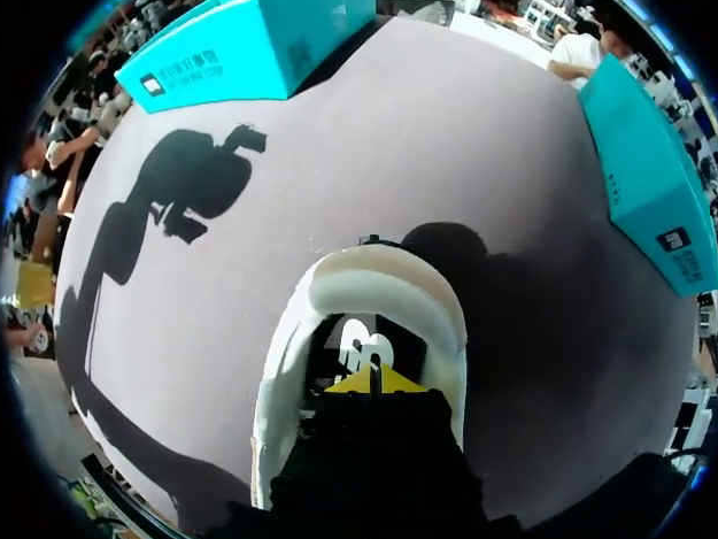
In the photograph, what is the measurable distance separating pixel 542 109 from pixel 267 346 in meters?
0.430

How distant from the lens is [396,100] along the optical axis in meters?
0.208

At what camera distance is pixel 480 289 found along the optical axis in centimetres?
16.9

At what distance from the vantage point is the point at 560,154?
191 millimetres

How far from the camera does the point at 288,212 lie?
189 millimetres

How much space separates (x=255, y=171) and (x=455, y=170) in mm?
182

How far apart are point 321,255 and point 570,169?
29.9cm

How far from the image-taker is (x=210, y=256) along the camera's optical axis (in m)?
0.186

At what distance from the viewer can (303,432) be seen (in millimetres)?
64

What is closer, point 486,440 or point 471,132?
point 486,440

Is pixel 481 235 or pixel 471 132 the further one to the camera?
pixel 471 132

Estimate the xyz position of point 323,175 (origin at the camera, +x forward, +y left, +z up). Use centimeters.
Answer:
(19.4, 3.1, 8.0)

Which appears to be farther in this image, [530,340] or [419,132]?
[419,132]

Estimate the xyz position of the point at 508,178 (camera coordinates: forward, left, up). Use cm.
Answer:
(18.5, -13.9, 8.8)

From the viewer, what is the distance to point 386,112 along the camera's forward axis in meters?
0.205

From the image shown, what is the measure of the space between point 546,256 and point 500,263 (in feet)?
0.179

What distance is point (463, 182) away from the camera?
18.6cm
